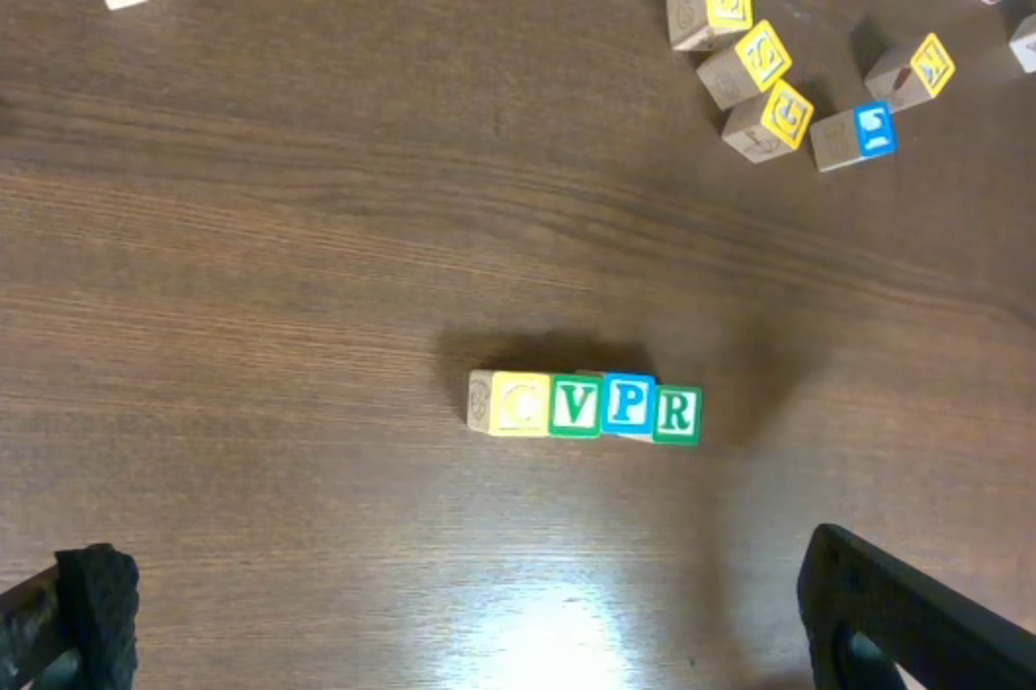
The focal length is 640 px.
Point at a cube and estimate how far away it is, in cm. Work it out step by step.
Location: (913, 69)
Edge pixels: (896, 47), (923, 101)
Span in pixels = sqrt((923 - 896)^2 + (101 - 47)^2) = 60 px
Real span ≈ 4.0 cm
Depth = focal length * real span / span in pixels = 640 * 4.0 / 60 = 42.7 cm
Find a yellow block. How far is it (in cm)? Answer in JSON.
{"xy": [788, 110], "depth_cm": 35.8}
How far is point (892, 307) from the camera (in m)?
0.429
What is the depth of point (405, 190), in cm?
31.3
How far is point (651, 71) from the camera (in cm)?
36.3
